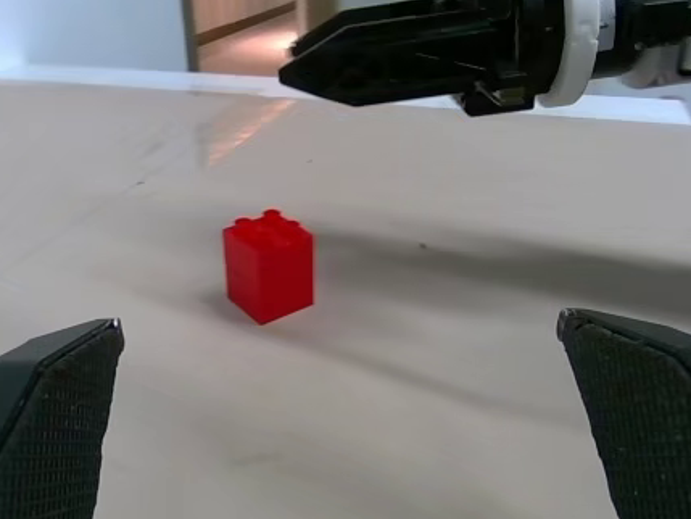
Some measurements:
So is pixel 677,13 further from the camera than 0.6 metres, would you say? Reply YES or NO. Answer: NO
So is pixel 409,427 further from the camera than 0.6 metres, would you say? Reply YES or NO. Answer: NO
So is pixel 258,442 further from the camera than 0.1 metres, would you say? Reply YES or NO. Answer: YES
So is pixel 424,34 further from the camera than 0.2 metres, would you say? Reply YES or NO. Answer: YES
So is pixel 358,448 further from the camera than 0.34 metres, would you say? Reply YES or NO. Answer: NO
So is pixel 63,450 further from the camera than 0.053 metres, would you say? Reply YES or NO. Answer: YES
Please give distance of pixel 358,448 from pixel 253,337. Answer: approx. 0.081 metres
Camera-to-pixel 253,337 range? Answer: approx. 0.285 metres
